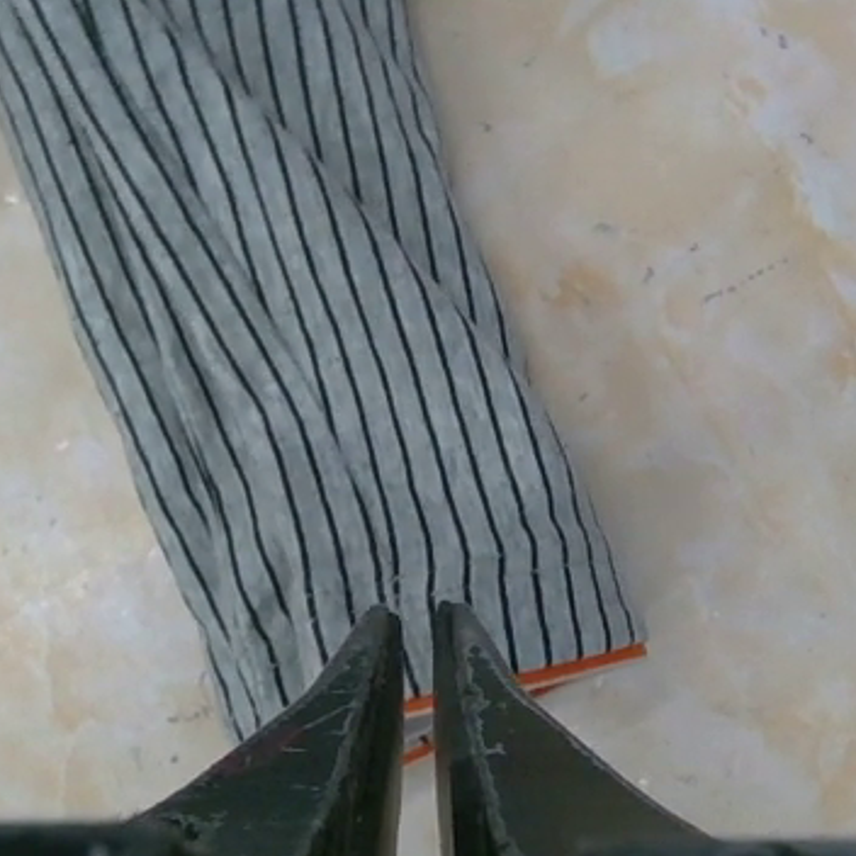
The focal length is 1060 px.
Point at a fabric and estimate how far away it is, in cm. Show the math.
Pixel: (178, 13)
Edge pixels: (82, 340), (452, 206)
Size in pixels = √((452 - 82)² + (340 - 206)²) = 394 px
Real size ≈ 8.3 cm
Depth = focal length × real size / size in pixels = 1060 × 8.3 / 394 = 22.3 cm
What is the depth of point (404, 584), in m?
0.221
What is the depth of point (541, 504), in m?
0.220
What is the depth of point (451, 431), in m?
0.220
